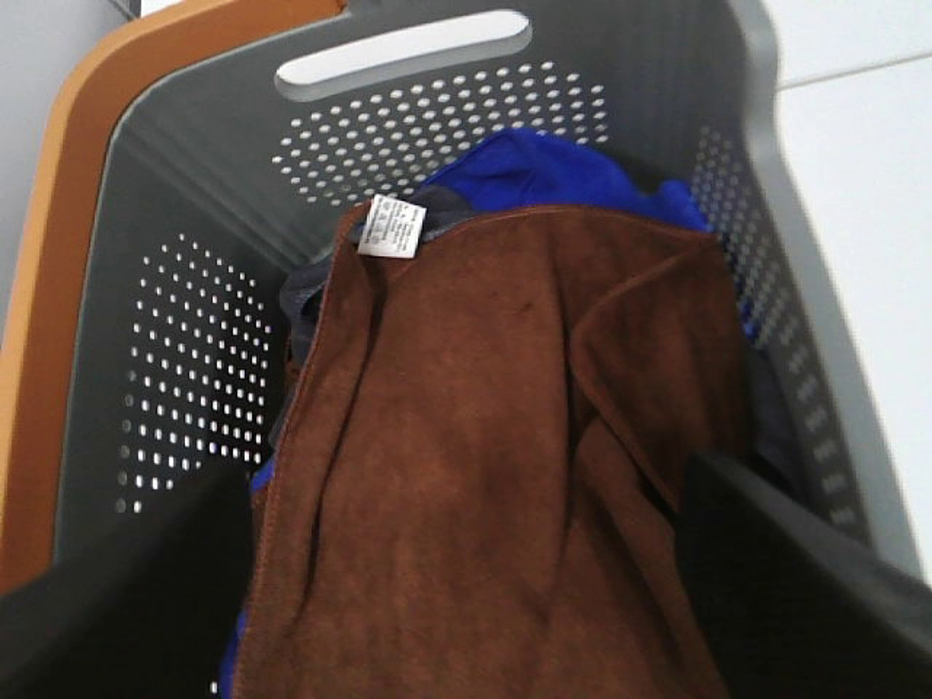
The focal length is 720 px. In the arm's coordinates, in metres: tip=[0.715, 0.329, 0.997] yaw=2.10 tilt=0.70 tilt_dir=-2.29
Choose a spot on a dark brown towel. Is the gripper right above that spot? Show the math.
Dark brown towel: at (495, 481)
Where the gripper would land: (556, 524)
Error right in the image: about -0.023 m
Error up in the image: about 0.016 m
Image right, in the arm's axes = (cos(yaw), sin(yaw)) = (cos(2.10), sin(2.10)) = (-0.505, 0.863)
Image up, in the arm's axes = (-sin(yaw), cos(yaw)) = (-0.863, -0.505)
Move = error right * image right + error up * image up = -0.023 * (-0.505, 0.863) + 0.016 * (-0.863, -0.505) = (-0.002, -0.028) m
Target = tip + move = (0.715, 0.329) + (-0.002, -0.028) = (0.713, 0.301) m
Distance to move = sqrt((-0.002)^2 + (-0.028)^2) = 0.028 m
Lined up (within 0.02 m)? 0.028 >= 0.02, so no
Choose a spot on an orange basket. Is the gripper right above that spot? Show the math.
Orange basket: at (58, 291)
Where the gripper would land: (556, 524)
Error right in the image: about -0.175 m
Error up in the image: about 0.081 m
Image right, in the arm's axes = (cos(yaw), sin(yaw)) = (cos(2.10), sin(2.10)) = (-0.505, 0.863)
Image up, in the arm's axes = (-sin(yaw), cos(yaw)) = (-0.863, -0.505)
Move = error right * image right + error up * image up = -0.175 * (-0.505, 0.863) + 0.081 * (-0.863, -0.505) = (0.018, -0.192) m
Target = tip + move = (0.715, 0.329) + (0.018, -0.192) = (0.733, 0.137) m
Distance to move = sqrt(0.018^2 + (-0.192)^2) = 0.193 m
Lined up (within 0.02 m)? 0.193 >= 0.02, so no
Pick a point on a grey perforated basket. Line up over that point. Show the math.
Grey perforated basket: at (190, 364)
Where the gripper would land: (556, 524)
Error right in the image: about -0.168 m
Error up in the image: about 0.071 m
Image right, in the arm's axes = (cos(yaw), sin(yaw)) = (cos(2.10), sin(2.10)) = (-0.505, 0.863)
Image up, in the arm's axes = (-sin(yaw), cos(yaw)) = (-0.863, -0.505)
Move = error right * image right + error up * image up = -0.168 * (-0.505, 0.863) + 0.071 * (-0.863, -0.505) = (0.024, -0.181) m
Target = tip + move = (0.715, 0.329) + (0.024, -0.181) = (0.739, 0.148) m
Distance to move = sqrt(0.024^2 + (-0.181)^2) = 0.183 m
Lined up before moving (within 0.02 m)? 0.183 >= 0.02, so no
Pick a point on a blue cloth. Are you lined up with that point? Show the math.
Blue cloth: at (524, 168)
Where the gripper would land: (556, 524)
Error right in the image: about -0.019 m
Error up in the image: about 0.179 m
Image right, in the arm's axes = (cos(yaw), sin(yaw)) = (cos(2.10), sin(2.10)) = (-0.505, 0.863)
Image up, in the arm's axes = (-sin(yaw), cos(yaw)) = (-0.863, -0.505)
Move = error right * image right + error up * image up = -0.019 * (-0.505, 0.863) + 0.179 * (-0.863, -0.505) = (-0.145, -0.107) m
Target = tip + move = (0.715, 0.329) + (-0.145, -0.107) = (0.570, 0.222) m
Distance to move = sqrt((-0.145)^2 + (-0.107)^2) = 0.180 m
Lined up (within 0.02 m)? 0.180 >= 0.02, so no
